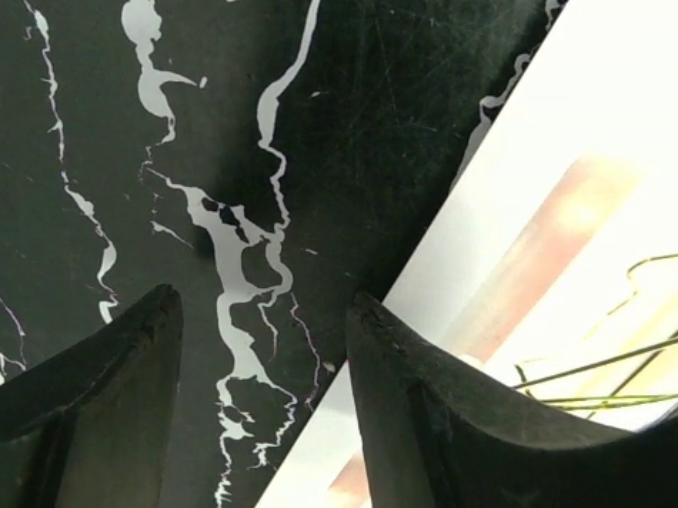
(1) how far away is the surface at (624,440) from the camera in this shot
(Unit: millimeters)
Solution: 42 millimetres.
(2) Is the camera more than 80 millimetres away from the surface at (279,103)?
Solution: Yes.
(3) Depth of the surface at (209,417) from the viewer? (Unit: millimeters)
Solution: 188 millimetres.
(4) camera to the surface at (527,437) distance pls
(Unit: millimeters)
Solution: 68 millimetres.
(5) Which is the far one, the surface at (513,159) or the surface at (331,448)?
Solution: The surface at (331,448).
(6) The surface at (624,440) is how far from the surface at (40,313)? (Unit: millimeters)
Solution: 170 millimetres.
